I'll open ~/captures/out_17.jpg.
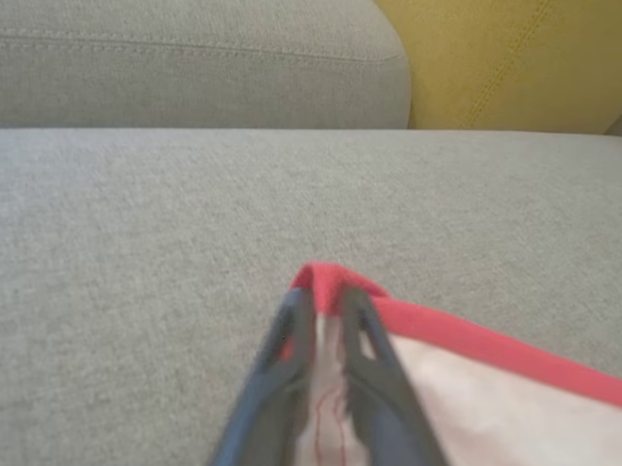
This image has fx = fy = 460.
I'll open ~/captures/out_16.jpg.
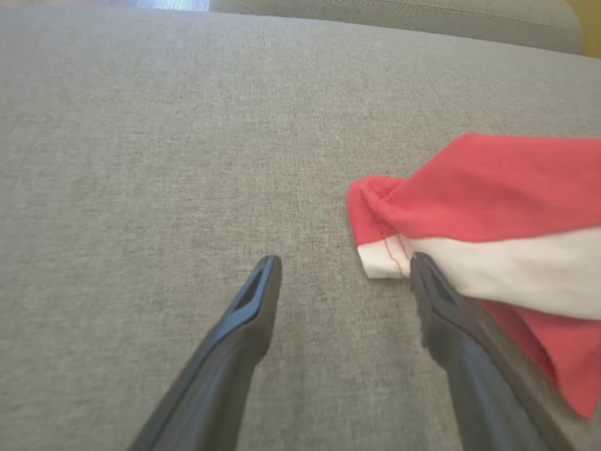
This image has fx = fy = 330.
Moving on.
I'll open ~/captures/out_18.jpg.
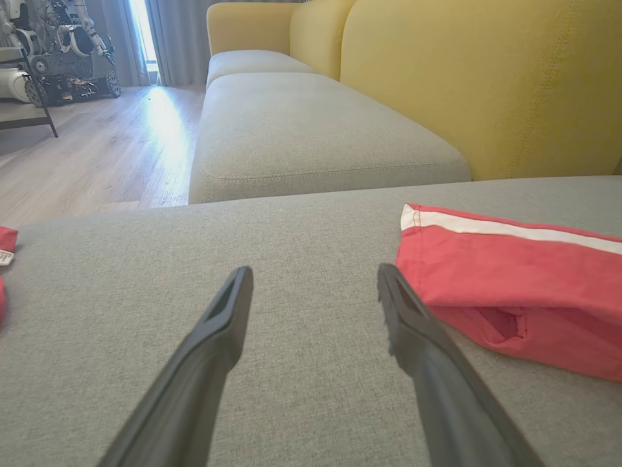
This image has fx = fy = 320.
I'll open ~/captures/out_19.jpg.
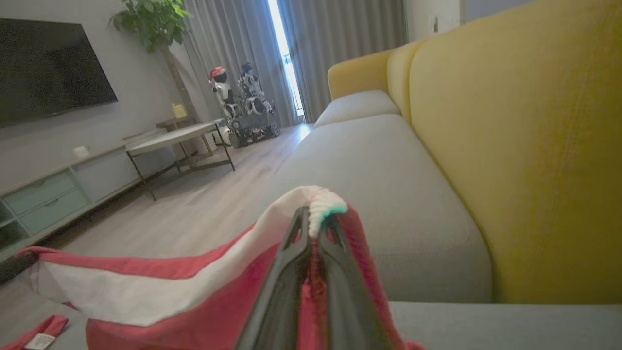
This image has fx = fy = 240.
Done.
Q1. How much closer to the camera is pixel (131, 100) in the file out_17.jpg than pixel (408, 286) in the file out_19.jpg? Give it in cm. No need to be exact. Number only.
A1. 9

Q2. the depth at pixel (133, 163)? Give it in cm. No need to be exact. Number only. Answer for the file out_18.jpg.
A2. 148

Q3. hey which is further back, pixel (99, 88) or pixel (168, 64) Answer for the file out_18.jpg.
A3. pixel (168, 64)

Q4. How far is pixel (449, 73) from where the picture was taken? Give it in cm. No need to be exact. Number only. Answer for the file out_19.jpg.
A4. 61

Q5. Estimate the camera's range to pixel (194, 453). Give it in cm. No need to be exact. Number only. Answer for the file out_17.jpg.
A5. 11

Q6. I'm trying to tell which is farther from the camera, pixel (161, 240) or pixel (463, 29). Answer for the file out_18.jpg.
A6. pixel (463, 29)

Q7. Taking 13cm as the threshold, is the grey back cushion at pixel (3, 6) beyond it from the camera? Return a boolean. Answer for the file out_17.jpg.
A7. true

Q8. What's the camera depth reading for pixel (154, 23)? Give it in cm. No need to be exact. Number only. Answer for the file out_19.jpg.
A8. 255

